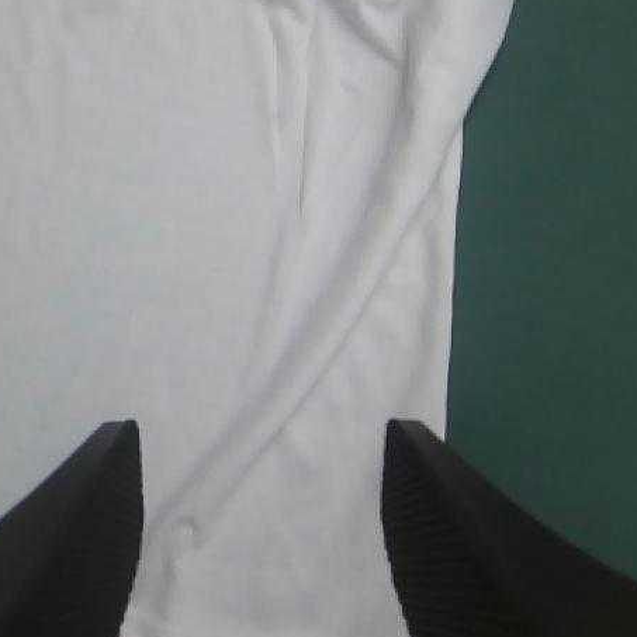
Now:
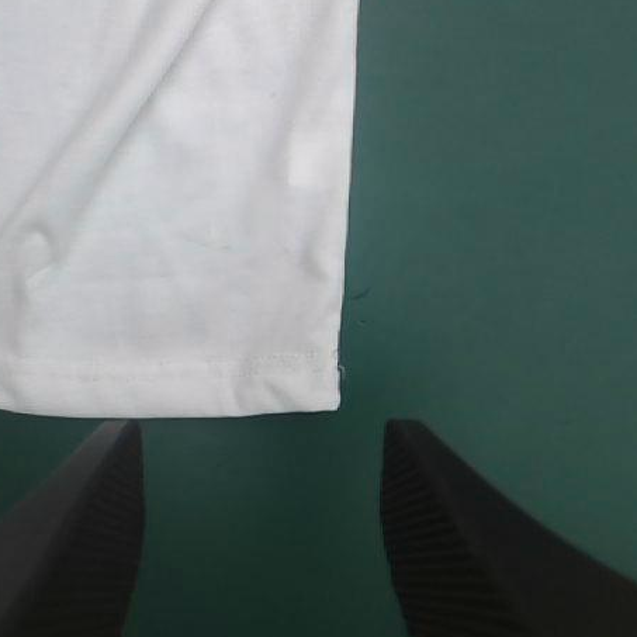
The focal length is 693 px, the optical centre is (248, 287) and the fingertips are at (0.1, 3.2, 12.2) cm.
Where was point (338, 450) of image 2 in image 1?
out of view
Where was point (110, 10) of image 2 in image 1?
[254, 347]
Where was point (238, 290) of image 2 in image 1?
[344, 585]
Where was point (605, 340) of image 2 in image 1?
out of view
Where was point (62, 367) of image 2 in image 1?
[198, 635]
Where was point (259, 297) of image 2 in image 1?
[362, 593]
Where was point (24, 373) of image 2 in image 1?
[167, 636]
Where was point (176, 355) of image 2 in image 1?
[290, 635]
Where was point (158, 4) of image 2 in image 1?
[291, 351]
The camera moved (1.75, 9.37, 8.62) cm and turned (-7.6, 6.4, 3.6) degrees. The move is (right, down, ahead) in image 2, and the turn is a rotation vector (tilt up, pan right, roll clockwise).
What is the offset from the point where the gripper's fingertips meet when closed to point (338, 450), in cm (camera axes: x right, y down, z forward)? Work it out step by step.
In image 1: out of view, so can't triangulate
Depth ≈ 26.5 cm
Right of the camera = (x - centre x) × depth / focal length = (338 - 248) × 26.5 / 693 = 3.4 cm
Down from the camera = (y - centre y) × depth / focal length = (450 - 287) × 26.5 / 693 = 6.2 cm
Offset = (right, down, depth) - fingertips = (3.4, 6.2, 26.5) - (0.1, 3.2, 12.2) = (3.3, 3.0, 14.3) cm
Would the fingertips close on that exact spot? no
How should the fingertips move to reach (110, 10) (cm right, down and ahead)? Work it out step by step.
In image 1: (254, 347)
Lens distortion: small
With the camera's turn undone = (254, 347) rotated by (7.6, -6.4, -3.6) degrees = (177, 257)
Disparity in y = 257 - 10 = 247 px
Pixels from centre = 257 - 287 = -30 px
Depth = (focal length × move down - pixels from centre × move ahead) / disparity = (693 × 9.37 - (-30) × 8.62) / 247 = (6493.41 - (-258.6)) / 247 = 6752.01 / 247 = 27.3 cm
Right of the camera = (x - centre x) × depth / focal length = (110 - 248) × 27.3 / 693 = -5.4 cm
Down from the camera = (y - centre y) × depth / focal length = (10 - 287) × 27.3 / 693 = -10.9 cm
Offset = (right, down, depth) - fingertips = (-5.4, -10.9, 27.3) - (0.1, 3.2, 12.2) = (-5.5, -14.1, 15.1) cm
Would the fingertips close on that exact spot? no
